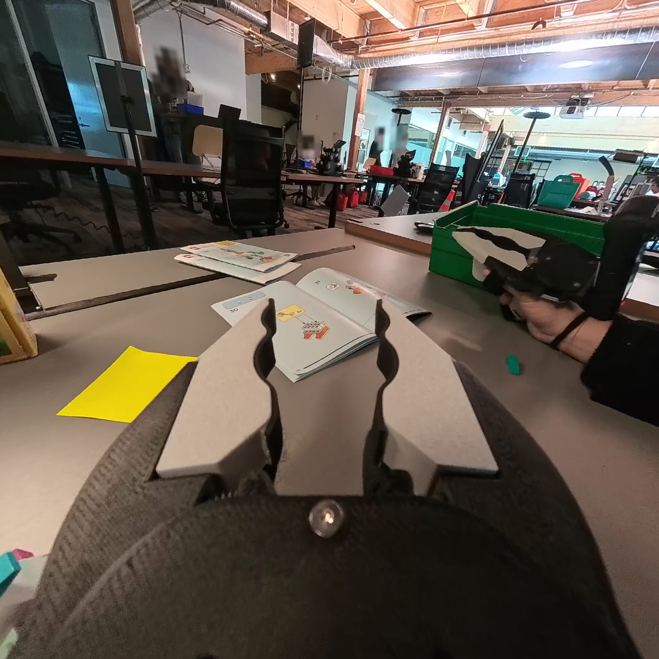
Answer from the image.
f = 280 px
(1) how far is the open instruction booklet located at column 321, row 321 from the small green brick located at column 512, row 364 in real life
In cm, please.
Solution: 21.5 centimetres
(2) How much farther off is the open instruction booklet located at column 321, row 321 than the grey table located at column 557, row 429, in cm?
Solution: 9.4 centimetres
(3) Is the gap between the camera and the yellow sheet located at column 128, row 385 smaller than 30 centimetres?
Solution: yes
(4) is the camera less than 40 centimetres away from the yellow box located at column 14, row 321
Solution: yes
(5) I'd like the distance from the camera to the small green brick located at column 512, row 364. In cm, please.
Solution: 29.8 centimetres
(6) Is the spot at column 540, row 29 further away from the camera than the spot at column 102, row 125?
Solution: no
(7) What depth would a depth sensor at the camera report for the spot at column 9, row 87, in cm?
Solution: 371.1 centimetres
